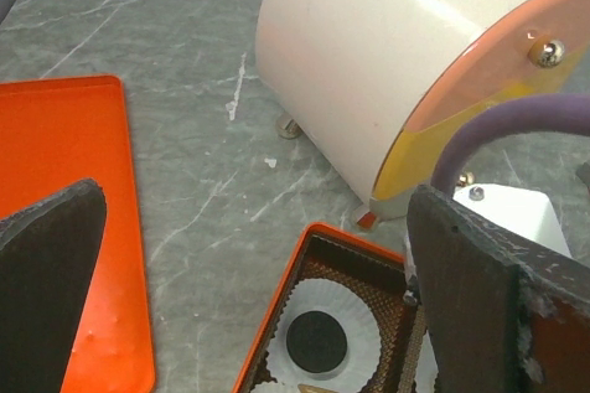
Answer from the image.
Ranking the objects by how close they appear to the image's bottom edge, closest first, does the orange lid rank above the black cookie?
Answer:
No
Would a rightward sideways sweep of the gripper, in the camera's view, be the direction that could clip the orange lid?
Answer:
No
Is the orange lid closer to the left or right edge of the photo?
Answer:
Left
